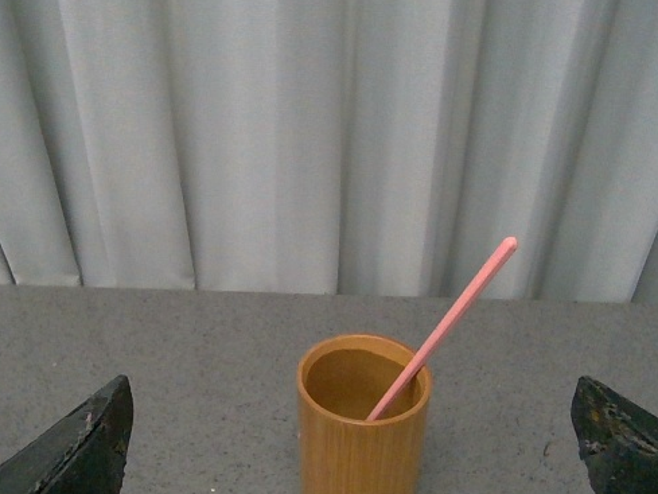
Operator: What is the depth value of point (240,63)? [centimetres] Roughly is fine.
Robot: I'd say 53 centimetres.
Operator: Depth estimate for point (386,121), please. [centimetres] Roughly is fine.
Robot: 57 centimetres or so.
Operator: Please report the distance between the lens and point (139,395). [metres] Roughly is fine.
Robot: 0.48 metres, roughly.
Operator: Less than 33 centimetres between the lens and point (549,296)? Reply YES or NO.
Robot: NO
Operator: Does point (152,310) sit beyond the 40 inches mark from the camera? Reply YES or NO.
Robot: NO
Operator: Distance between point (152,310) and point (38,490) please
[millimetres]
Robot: My estimate is 557 millimetres.
